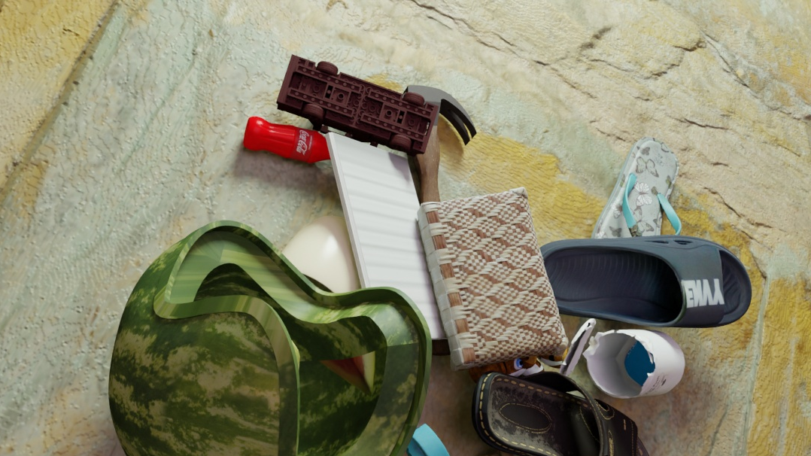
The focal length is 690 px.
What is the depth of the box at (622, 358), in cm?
75.5
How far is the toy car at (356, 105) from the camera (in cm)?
77.0
